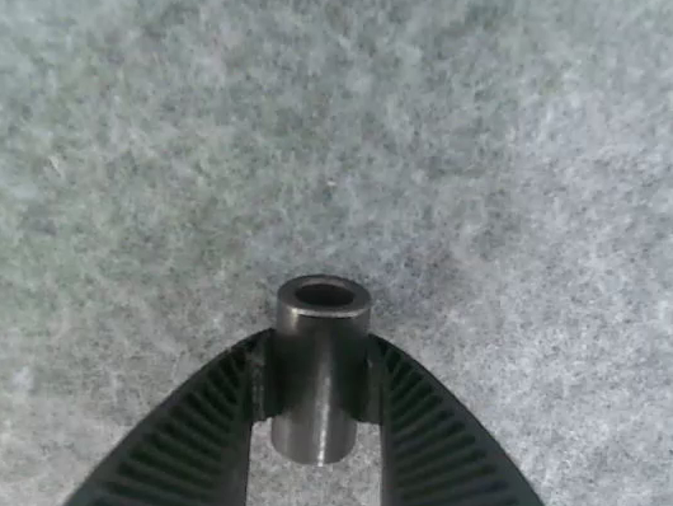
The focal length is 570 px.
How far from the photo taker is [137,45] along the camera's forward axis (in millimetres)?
118

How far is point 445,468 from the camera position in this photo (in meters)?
0.088

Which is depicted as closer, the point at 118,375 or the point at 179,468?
the point at 179,468

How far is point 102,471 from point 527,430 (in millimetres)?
97

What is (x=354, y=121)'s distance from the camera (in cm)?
12.0

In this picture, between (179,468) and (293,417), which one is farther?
(293,417)

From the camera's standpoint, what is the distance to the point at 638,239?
0.413ft

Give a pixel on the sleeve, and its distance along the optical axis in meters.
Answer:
(323,335), 0.108 meters

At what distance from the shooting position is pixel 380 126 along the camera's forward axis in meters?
0.120

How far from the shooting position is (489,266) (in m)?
0.128

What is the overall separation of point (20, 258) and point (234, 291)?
0.047m

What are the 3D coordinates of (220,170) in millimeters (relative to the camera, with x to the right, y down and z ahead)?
(-25, -17, 123)

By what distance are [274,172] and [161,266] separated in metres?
0.033

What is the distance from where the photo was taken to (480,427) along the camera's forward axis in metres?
0.095

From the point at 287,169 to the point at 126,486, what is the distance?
0.068 meters

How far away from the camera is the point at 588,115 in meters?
0.119

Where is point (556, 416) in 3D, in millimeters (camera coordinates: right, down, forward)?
(53, 40, 137)
